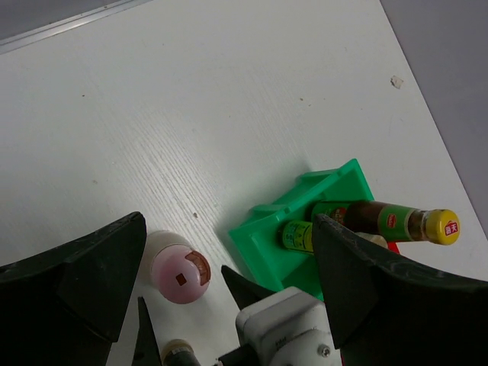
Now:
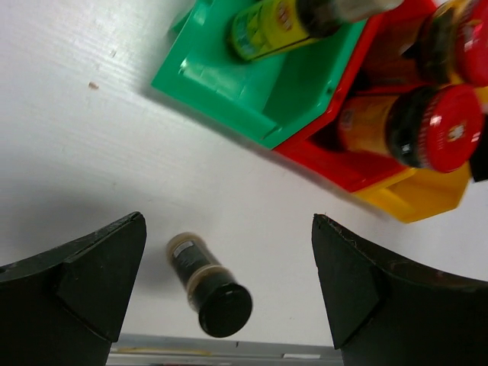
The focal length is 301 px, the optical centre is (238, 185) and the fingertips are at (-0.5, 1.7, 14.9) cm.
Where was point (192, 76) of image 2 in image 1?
[254, 241]
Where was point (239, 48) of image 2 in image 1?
[285, 238]
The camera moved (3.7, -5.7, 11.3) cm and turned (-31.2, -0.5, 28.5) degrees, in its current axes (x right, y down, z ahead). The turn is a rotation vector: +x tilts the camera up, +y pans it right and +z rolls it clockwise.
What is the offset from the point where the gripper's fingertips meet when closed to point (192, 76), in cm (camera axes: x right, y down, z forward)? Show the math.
In image 1: (254, 241)
Lens distortion: small
Corrected for the turn = (254, 241) rotated by (31.2, 0.5, -28.5) degrees = (241, 62)
Shift in x = 241 - 192 = 49 px
Pixels from centre = 241 - 238 = 3 px
Depth = (focal length * move right - pixels from centre * move ahead) / shift = (301 * 3.7 - 3 * 11.3) / 49 = (1113.7 - 33.9) / 49 = 1079.8 / 49 = 22.0 cm
Right of the camera = (x - centre x) * depth / focal length = (192 - 238) * 22.0 / 301 = -3.4 cm
Down from the camera = (y - centre y) * depth / focal length = (76 - 185) * 22.0 / 301 = -8.0 cm
From the fingertips = (right, down, depth) - fingertips = (-3.4, -8.0, 22.0) - (-0.5, 1.7, 14.9) = (-2.9, -9.7, 7.1) cm
If I closed now, would that point be between the fingertips? no
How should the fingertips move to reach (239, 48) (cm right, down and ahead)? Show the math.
In image 1: (285, 238)
Lens distortion: small
Corrected for the turn = (285, 238) rotated by (31.2, 0.5, -28.5) degrees = (269, 42)
Shift in x = 269 - 239 = 30 px
Pixels from centre = 269 - 238 = 31 px
Depth = (focal length * move right - pixels from centre * move ahead) / shift = (301 * 3.7 - 31 * 11.3) / 30 = (1113.7 - 350.3) / 30 = 763.4 / 30 = 25.4 cm
Right of the camera ~ 0.1 cm
Down from the camera ~ -11.7 cm
From the fingertips = (right, down, depth) - fingertips = (0.1, -11.7, 25.4) - (-0.5, 1.7, 14.9) = (0.6, -13.4, 10.5) cm
If I closed now, would that point be between the fingertips? no
